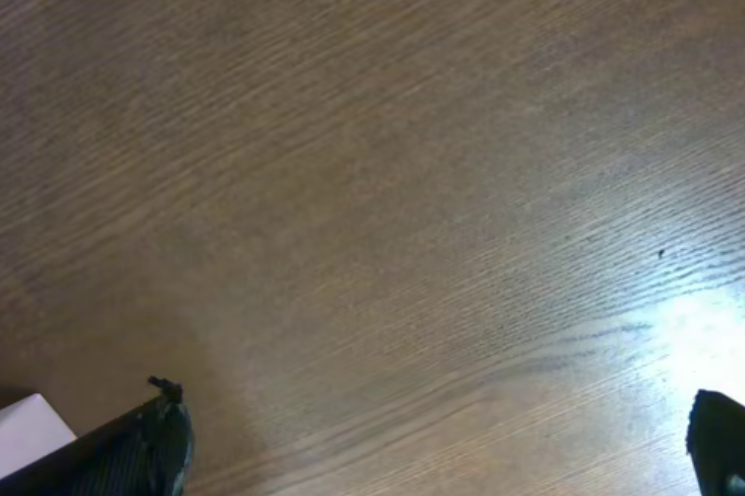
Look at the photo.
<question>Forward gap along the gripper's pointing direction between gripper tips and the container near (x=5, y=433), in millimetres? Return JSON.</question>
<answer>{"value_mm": 108}</answer>
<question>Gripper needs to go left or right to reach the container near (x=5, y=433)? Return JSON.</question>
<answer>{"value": "left"}</answer>
